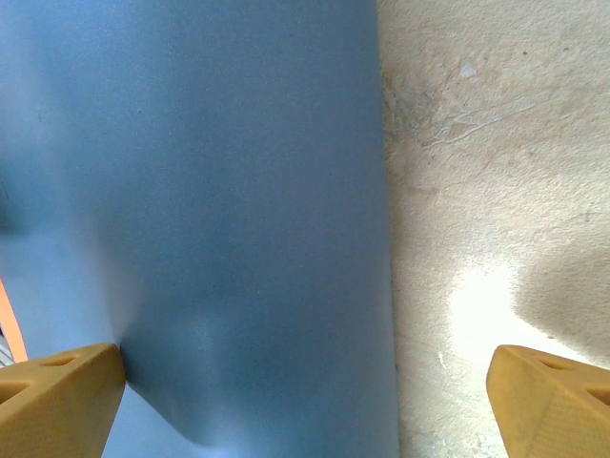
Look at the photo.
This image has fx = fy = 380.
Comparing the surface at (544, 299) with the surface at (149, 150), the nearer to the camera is the surface at (149, 150).
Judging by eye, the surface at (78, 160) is 7.8 centimeters from the camera.
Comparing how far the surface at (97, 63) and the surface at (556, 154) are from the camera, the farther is the surface at (556, 154).
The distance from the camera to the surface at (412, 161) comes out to 10.9 centimeters.
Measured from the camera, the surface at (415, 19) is 9.7 centimeters away.
